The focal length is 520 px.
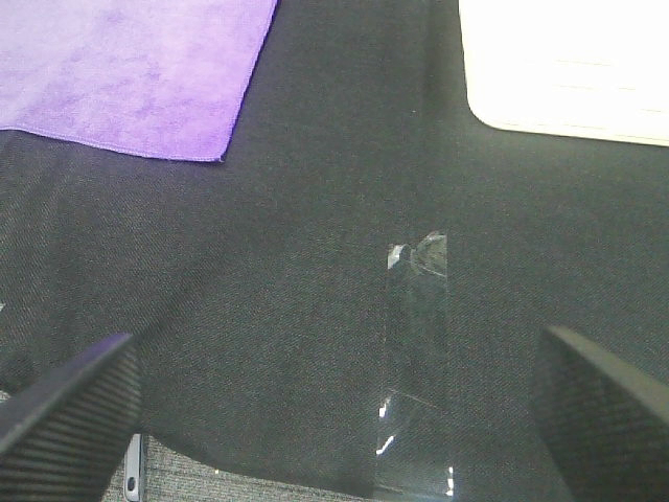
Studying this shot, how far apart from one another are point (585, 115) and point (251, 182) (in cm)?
31.5

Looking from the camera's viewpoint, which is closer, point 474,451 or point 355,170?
point 474,451

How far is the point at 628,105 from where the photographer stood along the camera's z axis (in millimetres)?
500

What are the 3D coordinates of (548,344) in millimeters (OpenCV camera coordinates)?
(46, 24, 113)

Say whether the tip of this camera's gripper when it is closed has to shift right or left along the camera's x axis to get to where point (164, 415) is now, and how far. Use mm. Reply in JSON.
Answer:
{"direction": "left", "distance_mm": 105}

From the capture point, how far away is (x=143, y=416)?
0.32m

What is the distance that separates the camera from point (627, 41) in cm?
55.3

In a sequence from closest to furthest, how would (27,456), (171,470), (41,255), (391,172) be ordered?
(27,456), (171,470), (41,255), (391,172)

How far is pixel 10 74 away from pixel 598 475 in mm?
546

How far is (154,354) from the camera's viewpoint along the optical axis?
13.58 inches

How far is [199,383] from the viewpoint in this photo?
0.34 meters

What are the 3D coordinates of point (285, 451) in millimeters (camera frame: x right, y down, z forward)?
(-29, 132, 319)

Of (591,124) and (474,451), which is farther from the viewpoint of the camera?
(591,124)

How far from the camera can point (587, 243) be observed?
16.31 inches

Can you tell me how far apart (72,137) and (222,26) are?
0.19 m

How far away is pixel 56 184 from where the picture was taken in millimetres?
413

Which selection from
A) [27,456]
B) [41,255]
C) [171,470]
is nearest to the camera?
[27,456]

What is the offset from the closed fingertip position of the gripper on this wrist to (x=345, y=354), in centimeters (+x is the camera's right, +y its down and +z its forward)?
(0.7, 5.0, 23.3)

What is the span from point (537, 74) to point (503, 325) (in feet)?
0.90

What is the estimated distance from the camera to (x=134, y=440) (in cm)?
31.7

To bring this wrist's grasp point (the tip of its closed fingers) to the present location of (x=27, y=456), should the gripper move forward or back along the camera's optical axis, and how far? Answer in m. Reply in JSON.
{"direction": "back", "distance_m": 0.042}

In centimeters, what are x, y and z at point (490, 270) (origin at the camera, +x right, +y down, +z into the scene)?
(11.8, 2.8, 39.6)

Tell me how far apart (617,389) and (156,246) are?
0.35 metres

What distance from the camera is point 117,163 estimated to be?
428 mm

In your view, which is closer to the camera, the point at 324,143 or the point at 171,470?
the point at 171,470

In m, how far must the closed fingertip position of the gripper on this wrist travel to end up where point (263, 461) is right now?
0.23

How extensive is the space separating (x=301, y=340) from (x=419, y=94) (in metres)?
0.27
